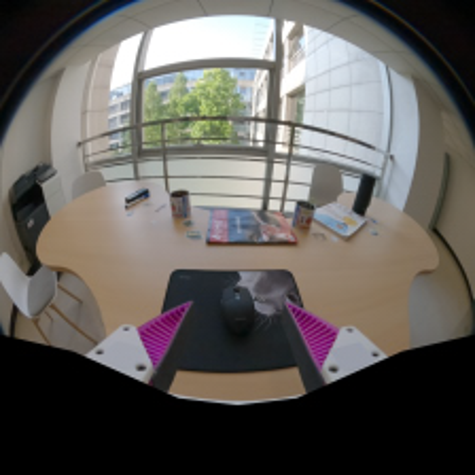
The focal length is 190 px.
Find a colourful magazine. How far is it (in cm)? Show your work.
Pixel: (251, 225)
Endpoints: (210, 226), (287, 226)
Size in pixels = 287 − 210 = 77 px
Actual size ≈ 25.9 cm
Depth = focal length × actual size ÷ size in pixels = 190 × 25.9 ÷ 77 = 63.9 cm
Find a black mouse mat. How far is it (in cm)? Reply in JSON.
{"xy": [223, 319], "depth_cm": 33.0}
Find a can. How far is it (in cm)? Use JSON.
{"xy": [181, 206], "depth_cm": 62.5}
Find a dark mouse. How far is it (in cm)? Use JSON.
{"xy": [238, 308], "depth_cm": 31.8}
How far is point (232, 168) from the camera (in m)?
1.86
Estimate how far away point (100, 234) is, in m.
0.54
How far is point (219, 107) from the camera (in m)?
1.52
